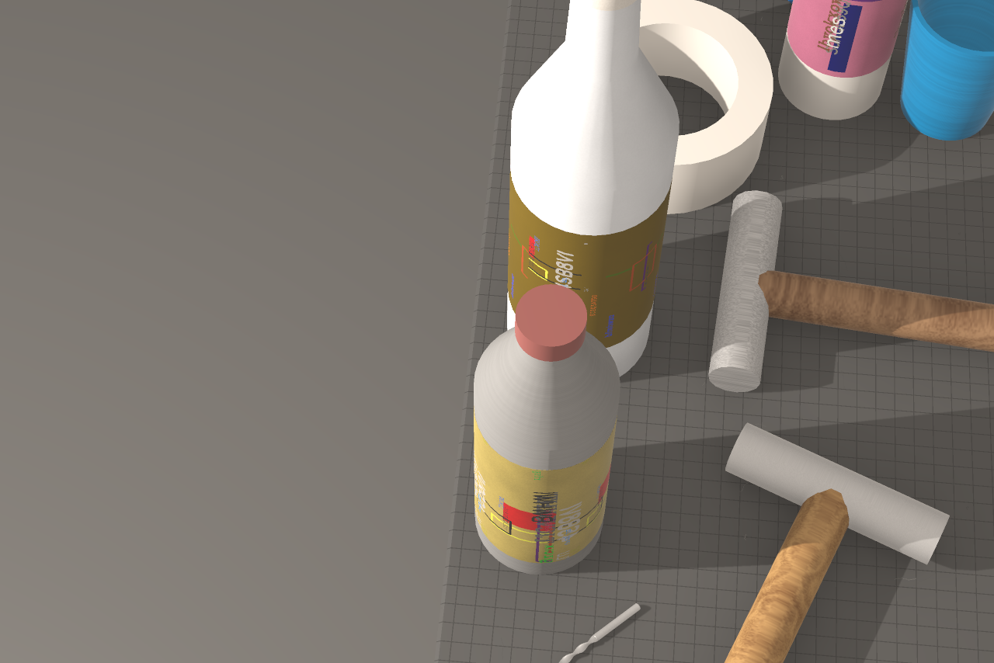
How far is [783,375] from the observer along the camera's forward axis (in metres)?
1.036

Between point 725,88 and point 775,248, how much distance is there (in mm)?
107

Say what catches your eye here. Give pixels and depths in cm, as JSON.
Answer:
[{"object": "hammer", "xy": [816, 301], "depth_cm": 103.1}]

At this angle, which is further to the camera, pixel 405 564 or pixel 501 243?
pixel 405 564

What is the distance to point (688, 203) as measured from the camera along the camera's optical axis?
1.077m

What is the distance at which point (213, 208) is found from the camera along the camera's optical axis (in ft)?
6.601

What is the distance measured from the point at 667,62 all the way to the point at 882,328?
0.671 feet

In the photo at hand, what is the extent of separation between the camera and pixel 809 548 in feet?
3.150

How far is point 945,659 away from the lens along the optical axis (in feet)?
3.147

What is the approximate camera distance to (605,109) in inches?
33.22

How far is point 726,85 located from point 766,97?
0.135ft

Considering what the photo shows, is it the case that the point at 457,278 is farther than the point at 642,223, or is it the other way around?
the point at 457,278

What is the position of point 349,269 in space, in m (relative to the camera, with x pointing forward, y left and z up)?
(1.977, 0.148, 0.062)

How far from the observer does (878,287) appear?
1.036m

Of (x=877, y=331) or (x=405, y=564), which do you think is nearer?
(x=877, y=331)

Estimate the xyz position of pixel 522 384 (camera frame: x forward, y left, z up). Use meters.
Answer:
(0.840, -0.011, -0.023)

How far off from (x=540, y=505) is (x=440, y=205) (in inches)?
44.51

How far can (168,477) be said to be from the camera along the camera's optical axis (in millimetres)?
1863
